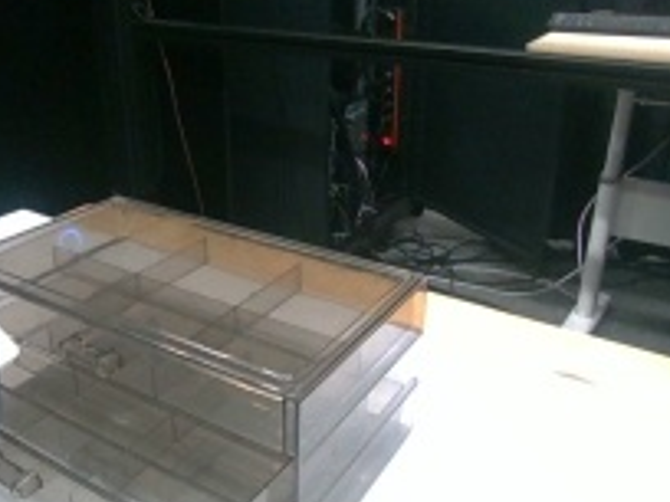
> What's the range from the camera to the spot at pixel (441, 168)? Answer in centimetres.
Estimated at 226.7 cm.
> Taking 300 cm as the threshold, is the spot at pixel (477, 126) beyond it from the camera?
No
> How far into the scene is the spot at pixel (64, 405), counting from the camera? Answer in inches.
Around 14.4 in.
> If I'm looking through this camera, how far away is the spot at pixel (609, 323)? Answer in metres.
Looks like 1.889 m.
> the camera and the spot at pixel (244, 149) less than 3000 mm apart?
Yes
